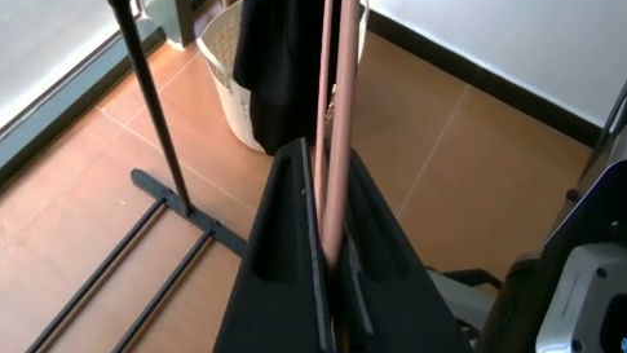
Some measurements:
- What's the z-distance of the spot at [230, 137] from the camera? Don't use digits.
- four feet
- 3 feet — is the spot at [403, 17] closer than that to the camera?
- no
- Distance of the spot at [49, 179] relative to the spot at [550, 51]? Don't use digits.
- five feet
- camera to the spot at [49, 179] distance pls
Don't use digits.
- four feet
